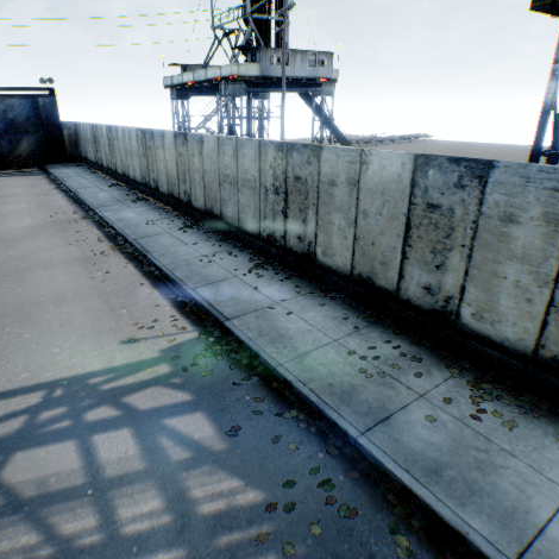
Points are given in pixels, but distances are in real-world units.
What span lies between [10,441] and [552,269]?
823 cm

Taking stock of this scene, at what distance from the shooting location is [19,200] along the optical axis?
753 inches

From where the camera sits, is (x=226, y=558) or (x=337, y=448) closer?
(x=226, y=558)

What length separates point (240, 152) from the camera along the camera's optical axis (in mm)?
11358

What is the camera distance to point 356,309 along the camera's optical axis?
8833 mm

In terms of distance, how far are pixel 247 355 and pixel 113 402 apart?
2.53 meters

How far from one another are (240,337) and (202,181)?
319 inches

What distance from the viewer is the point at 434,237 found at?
7158mm

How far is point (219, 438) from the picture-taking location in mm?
5653

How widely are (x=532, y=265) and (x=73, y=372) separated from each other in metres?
7.79

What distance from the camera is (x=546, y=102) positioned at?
9530 millimetres

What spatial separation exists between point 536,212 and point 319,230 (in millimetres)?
4568

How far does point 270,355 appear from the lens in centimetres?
718

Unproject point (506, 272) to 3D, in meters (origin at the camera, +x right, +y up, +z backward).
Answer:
(3.50, 0.14, -6.39)

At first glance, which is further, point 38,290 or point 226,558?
point 38,290

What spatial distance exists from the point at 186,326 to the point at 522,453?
6056 mm

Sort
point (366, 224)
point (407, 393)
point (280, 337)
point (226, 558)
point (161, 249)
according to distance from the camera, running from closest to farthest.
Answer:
point (226, 558) → point (407, 393) → point (280, 337) → point (366, 224) → point (161, 249)

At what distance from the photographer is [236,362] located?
727 centimetres

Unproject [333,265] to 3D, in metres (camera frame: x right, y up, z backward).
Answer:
(1.26, 0.37, -9.42)

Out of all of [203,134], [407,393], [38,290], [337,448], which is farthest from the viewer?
[203,134]

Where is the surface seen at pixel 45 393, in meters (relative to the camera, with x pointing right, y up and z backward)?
(-4.01, -1.93, -6.27)

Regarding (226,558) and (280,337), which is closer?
(226,558)

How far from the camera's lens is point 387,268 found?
26.8 ft
